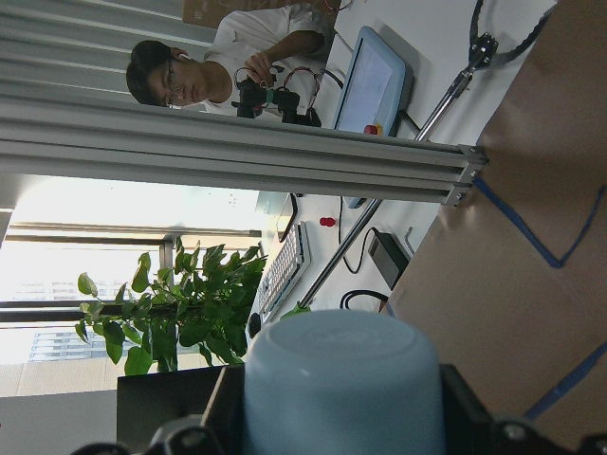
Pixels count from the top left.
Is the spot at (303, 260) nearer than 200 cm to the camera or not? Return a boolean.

True

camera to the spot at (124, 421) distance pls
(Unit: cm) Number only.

102.5

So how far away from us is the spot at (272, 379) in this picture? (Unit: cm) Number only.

11.5

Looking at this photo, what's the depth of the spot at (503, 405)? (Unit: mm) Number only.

448

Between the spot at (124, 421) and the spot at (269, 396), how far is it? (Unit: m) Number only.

1.079

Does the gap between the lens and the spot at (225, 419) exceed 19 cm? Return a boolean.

False

